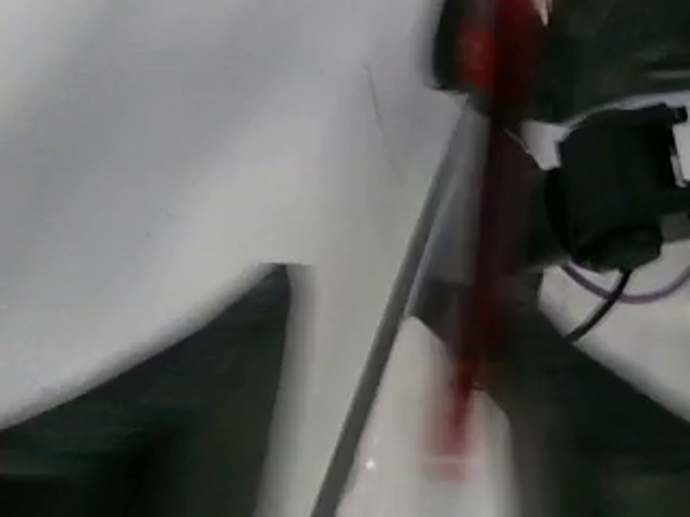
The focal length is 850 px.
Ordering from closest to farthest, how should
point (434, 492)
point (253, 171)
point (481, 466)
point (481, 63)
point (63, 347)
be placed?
point (481, 63)
point (63, 347)
point (253, 171)
point (434, 492)
point (481, 466)

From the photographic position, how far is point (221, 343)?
10.8 centimetres

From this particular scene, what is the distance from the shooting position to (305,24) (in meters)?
0.49

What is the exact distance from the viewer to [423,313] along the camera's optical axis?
0.50 metres

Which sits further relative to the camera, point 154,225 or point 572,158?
point 572,158

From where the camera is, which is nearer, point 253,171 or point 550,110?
point 550,110

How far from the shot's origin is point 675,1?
0.12 metres

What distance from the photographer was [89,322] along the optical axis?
34.4cm

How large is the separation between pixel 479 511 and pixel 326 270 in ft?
0.55

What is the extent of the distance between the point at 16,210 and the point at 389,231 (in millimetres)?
225

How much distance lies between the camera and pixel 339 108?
49.3 cm

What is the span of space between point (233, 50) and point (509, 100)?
36.3 centimetres

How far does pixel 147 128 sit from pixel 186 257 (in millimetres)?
61

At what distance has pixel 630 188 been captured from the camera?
1.489 ft

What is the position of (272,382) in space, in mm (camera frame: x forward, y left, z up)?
(135, 11, -19)

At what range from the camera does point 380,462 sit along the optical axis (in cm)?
44.2

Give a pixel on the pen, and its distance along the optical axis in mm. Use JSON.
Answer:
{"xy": [505, 100], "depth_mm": 98}

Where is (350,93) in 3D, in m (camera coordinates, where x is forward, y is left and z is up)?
(0.505, -0.004, 0.099)
